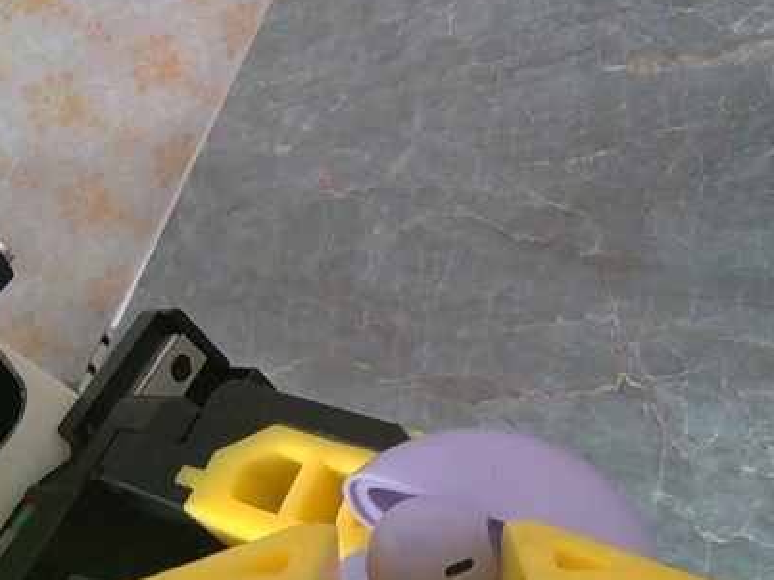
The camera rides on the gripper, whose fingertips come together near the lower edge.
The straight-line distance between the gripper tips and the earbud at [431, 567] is 0.4 centimetres.
